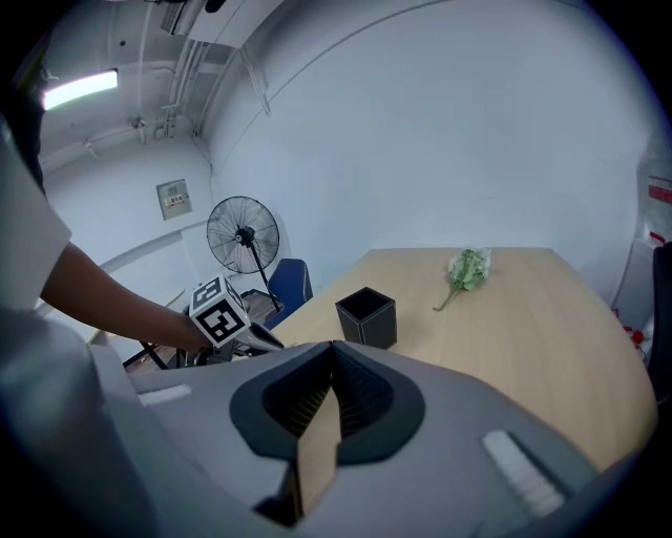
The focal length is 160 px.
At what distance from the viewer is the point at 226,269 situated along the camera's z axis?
2555 millimetres

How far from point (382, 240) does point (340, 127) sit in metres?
0.746

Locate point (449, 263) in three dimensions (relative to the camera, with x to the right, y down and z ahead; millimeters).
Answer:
(433, -3, 510)

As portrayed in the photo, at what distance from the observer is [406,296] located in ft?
1.548

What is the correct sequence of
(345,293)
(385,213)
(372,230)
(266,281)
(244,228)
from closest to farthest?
(345,293) → (385,213) → (372,230) → (244,228) → (266,281)

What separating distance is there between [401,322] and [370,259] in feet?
1.688

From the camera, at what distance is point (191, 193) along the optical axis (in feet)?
6.447

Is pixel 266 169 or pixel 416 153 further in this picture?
pixel 266 169

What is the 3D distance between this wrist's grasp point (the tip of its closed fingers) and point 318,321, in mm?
395

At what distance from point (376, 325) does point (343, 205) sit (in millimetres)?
885

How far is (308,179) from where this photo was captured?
1093mm

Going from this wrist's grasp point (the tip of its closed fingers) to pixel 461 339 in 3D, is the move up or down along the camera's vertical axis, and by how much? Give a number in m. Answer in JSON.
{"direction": "down", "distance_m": 0.111}

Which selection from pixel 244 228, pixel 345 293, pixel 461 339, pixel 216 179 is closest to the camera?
pixel 461 339

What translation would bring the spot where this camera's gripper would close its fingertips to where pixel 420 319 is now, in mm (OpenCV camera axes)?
(233, 91, 260)

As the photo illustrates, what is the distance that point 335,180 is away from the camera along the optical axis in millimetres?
968

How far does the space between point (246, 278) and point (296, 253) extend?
6.447ft

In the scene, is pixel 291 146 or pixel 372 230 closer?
pixel 372 230

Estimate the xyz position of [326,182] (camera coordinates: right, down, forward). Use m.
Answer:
(-0.047, -0.559, 1.016)

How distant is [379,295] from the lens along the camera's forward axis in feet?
1.051

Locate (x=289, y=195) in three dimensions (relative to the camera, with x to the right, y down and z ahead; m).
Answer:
(-0.373, -0.582, 1.272)

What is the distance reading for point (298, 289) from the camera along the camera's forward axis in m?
0.899

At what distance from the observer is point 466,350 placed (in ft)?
0.782

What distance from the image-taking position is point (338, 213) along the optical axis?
106.1 centimetres

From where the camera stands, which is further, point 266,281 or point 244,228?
point 266,281

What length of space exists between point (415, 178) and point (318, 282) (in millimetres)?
1139

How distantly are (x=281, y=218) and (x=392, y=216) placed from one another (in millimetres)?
1030

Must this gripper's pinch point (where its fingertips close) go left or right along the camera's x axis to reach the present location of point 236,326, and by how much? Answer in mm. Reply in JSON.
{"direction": "left", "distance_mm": 133}
